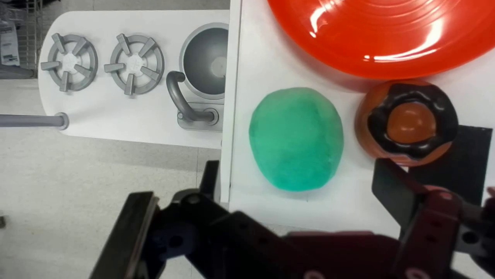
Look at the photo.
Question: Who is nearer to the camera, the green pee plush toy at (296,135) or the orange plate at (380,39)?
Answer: The green pee plush toy.

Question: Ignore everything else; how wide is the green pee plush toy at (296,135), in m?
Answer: 0.059 m.

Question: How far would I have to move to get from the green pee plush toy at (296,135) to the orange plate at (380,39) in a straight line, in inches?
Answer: 3.9 in.

